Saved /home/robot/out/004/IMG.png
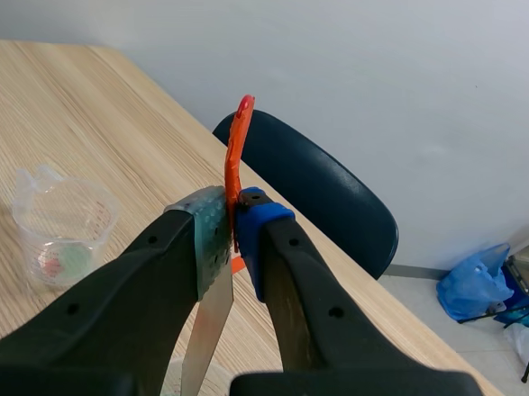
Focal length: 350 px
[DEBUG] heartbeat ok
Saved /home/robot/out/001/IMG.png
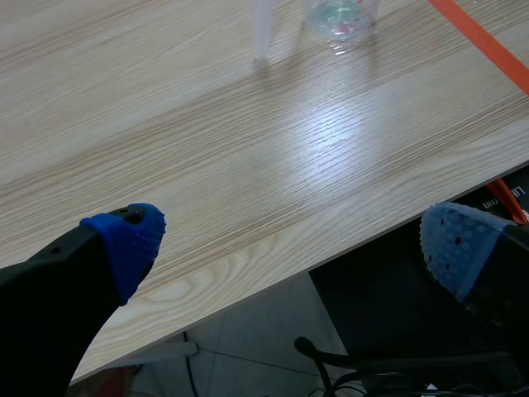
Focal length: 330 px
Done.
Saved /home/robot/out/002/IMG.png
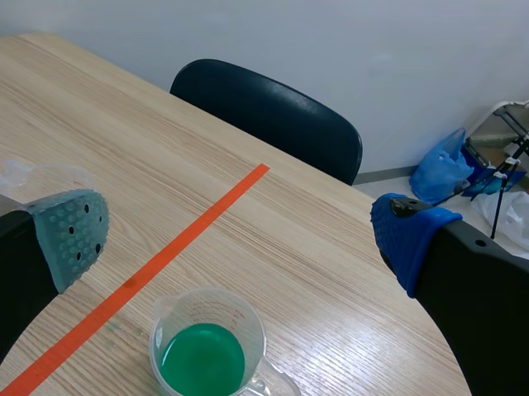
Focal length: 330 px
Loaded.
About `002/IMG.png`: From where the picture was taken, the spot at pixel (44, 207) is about 8 centimeters away.
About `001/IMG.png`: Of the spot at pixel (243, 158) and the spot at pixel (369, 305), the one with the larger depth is the spot at pixel (369, 305).
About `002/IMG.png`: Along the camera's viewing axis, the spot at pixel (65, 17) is 75 centimeters out.
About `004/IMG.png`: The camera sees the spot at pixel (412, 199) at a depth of 140 centimeters.
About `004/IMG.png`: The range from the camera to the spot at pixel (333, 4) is 86 centimeters.
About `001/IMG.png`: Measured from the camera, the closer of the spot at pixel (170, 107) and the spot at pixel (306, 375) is the spot at pixel (170, 107).
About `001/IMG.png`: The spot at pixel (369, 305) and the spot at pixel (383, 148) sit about 25 centimeters from each other.
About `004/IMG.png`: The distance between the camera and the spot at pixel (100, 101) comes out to 66 centimeters.
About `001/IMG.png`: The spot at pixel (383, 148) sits 28 centimeters from the camera.
